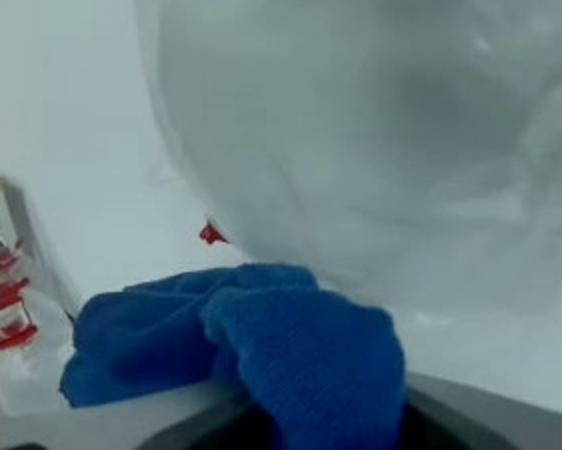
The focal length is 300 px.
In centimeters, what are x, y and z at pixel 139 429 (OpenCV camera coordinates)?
(-3.8, 5.2, 6.8)

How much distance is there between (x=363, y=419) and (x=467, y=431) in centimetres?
2.7

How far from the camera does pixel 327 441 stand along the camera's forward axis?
0.217 feet

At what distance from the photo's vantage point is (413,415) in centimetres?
7.3

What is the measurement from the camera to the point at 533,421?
0.176 ft

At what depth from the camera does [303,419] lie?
0.069 metres

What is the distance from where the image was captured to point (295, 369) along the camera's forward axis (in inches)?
2.93

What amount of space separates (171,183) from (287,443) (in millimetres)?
435

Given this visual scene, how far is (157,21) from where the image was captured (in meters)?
0.366

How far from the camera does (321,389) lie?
0.072m

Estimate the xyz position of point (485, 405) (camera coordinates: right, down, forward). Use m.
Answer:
(0.056, 0.052, 0.066)

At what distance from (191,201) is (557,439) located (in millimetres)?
447

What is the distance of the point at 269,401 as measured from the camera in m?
0.073

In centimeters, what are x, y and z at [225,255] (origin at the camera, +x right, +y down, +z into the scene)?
(-8.0, 4.2, 43.2)

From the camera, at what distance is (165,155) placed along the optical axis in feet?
1.443
